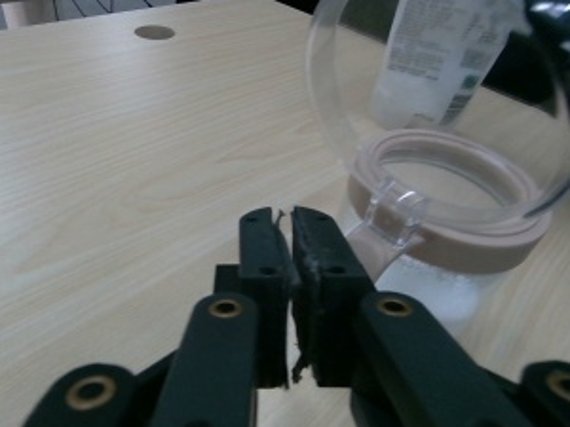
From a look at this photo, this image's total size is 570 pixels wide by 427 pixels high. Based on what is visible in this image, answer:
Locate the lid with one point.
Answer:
(477, 90)

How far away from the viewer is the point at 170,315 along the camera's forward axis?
208mm

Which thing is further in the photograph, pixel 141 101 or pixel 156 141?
pixel 141 101

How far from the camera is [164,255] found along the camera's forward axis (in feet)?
0.773

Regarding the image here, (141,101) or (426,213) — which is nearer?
(426,213)

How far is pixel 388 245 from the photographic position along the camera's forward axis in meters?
0.146

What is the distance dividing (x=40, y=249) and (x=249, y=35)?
418 mm

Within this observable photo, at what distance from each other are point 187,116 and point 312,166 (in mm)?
119

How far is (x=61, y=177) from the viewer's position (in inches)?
10.51

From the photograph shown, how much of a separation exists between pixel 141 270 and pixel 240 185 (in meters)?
0.101

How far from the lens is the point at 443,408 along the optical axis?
0.170 feet

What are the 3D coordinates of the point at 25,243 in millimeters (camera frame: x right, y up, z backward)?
(-148, -17, -221)

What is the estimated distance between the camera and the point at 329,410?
188mm

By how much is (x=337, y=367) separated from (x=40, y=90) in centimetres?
37.6

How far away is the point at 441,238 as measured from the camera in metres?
0.150

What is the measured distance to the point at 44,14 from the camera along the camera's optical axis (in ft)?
4.590

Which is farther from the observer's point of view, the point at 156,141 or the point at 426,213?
the point at 156,141

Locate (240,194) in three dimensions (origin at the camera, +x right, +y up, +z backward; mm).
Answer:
(-32, 13, -287)
